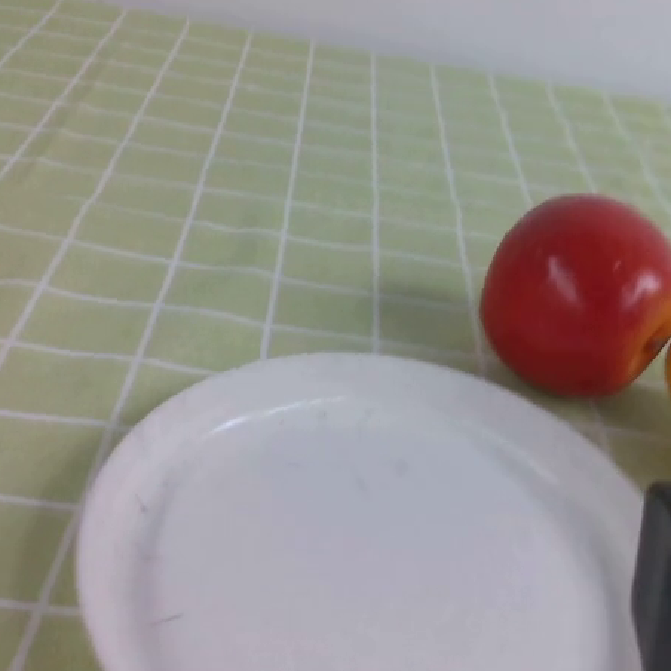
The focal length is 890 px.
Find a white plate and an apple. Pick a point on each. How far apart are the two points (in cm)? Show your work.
White plate: pixel (321, 529), depth: about 29.6 cm
Apple: pixel (584, 284), depth: about 34.6 cm
Gap in the image plane: about 13.0 cm
Depth gap = 34.6 - 29.6 = 5.0 cm
Total distance = sqrt(gap in the image plane^2 + depth gap^2) = sqrt(13.0^2 + 5.0^2) = 13.9 cm
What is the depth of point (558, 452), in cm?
33.2
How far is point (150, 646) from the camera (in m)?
0.246
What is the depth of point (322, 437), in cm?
33.2
